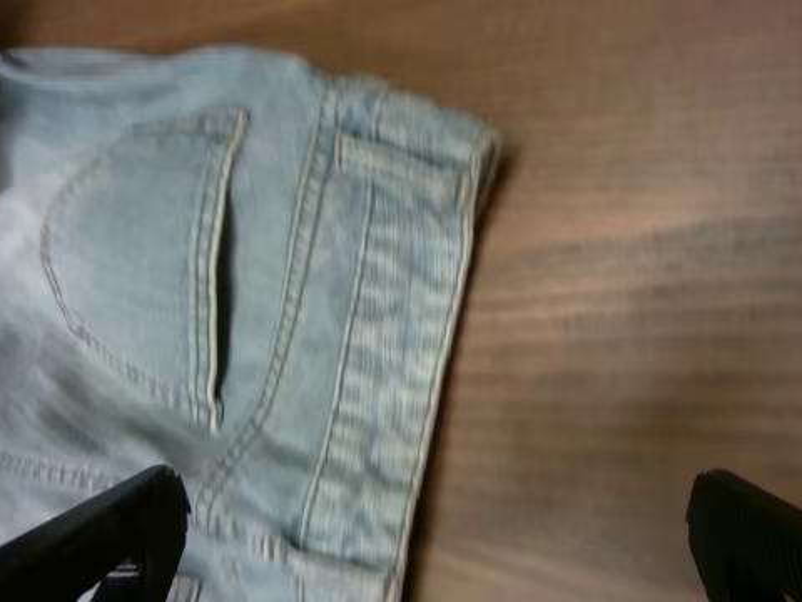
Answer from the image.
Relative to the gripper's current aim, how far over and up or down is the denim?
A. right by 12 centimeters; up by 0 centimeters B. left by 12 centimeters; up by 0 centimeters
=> B
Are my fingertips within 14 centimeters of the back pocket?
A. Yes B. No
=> B
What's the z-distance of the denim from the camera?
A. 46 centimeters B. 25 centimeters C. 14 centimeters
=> B
